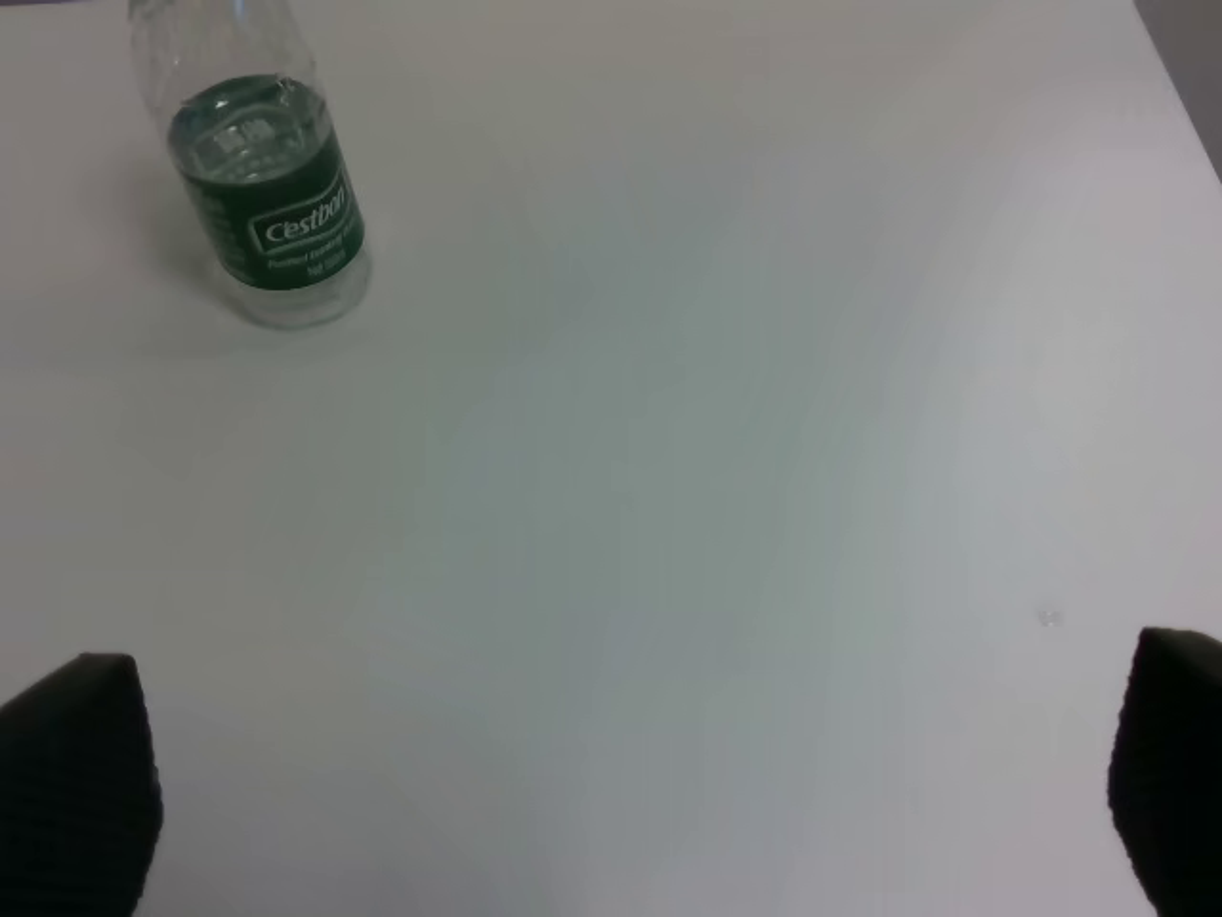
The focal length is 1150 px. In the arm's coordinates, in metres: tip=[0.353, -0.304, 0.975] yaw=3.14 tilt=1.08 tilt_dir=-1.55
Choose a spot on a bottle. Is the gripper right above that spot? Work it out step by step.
Bottle: at (258, 182)
Where the gripper would land: below the image
Offset right in the image ≈ -0.130 m
Offset up in the image ≈ 0.282 m
Image right, in the arm's axes = (cos(yaw), sin(yaw)) = (cos(3.14), sin(3.14)) = (-1.000, 0.002)
Image up, in the arm's axes = (-sin(yaw), cos(yaw)) = (-0.002, -1.000)
Move = offset right · image right + offset up · image up = -0.130 · (-1.000, 0.002) + 0.282 · (-0.002, -1.000) = (0.129, -0.282) m
Target = tip + move = (0.353, -0.304) + (0.129, -0.282) = (0.482, -0.586) m
Distance to move = √(0.129² + (-0.282)²) = 0.310 m
Lined up (within 0.02 m)? 0.310 ≥ 0.02, so no
